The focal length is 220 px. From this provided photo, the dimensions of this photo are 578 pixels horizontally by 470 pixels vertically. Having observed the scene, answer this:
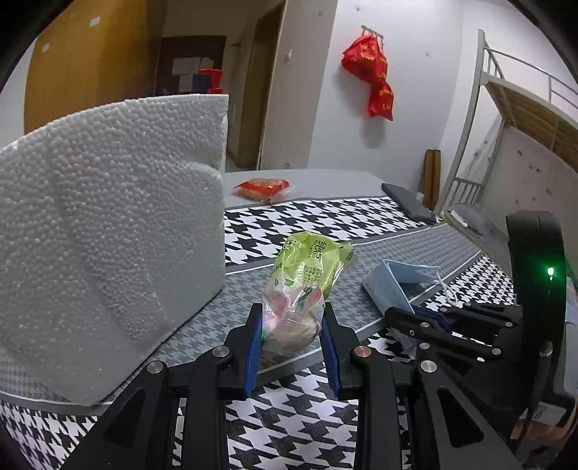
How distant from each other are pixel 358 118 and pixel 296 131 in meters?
0.445

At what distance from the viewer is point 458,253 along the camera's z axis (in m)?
0.323

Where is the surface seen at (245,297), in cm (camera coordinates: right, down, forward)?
(-4.1, 4.1, 19.6)

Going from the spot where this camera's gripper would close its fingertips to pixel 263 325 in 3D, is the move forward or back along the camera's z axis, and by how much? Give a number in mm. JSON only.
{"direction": "back", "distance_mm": 25}

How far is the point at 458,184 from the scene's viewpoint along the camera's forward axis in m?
1.166

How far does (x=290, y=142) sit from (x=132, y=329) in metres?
1.611

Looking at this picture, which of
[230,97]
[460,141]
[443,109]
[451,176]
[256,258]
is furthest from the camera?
[230,97]

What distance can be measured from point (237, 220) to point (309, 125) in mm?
1230

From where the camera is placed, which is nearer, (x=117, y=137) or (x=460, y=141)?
(x=117, y=137)

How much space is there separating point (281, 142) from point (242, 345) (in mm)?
1766

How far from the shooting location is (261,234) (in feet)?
0.907

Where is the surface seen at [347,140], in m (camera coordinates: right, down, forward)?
(0.386, -0.756, 1.349)

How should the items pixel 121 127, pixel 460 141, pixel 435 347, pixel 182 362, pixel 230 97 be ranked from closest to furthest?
pixel 121 127
pixel 435 347
pixel 182 362
pixel 460 141
pixel 230 97

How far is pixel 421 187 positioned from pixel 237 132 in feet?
7.703

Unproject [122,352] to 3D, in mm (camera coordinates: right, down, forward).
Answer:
(-108, 65, 102)

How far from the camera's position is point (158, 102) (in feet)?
0.231

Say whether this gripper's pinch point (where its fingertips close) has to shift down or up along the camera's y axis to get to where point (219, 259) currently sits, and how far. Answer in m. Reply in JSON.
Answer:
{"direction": "up", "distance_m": 0.029}

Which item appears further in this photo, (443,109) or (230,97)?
(230,97)

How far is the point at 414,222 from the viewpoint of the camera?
38.7 centimetres

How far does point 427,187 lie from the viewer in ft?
6.287

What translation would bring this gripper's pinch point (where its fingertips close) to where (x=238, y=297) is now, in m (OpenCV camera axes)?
(-0.047, 0.006, 0.064)

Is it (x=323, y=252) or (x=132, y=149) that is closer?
(x=132, y=149)

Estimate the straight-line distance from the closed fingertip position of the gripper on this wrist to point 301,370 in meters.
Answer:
0.057

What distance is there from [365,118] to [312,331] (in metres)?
1.603

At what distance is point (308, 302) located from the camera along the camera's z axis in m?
0.107

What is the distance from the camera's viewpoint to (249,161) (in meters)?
2.666

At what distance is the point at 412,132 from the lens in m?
1.535
